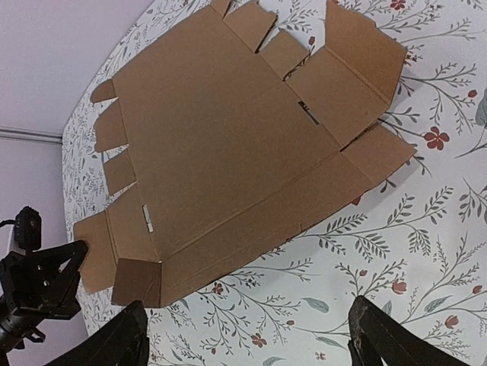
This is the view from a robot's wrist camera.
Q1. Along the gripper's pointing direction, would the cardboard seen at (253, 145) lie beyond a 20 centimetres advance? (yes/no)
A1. No.

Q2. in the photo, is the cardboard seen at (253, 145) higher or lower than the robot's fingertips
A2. Higher.

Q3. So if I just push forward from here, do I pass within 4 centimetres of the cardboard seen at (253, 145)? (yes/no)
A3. Yes.

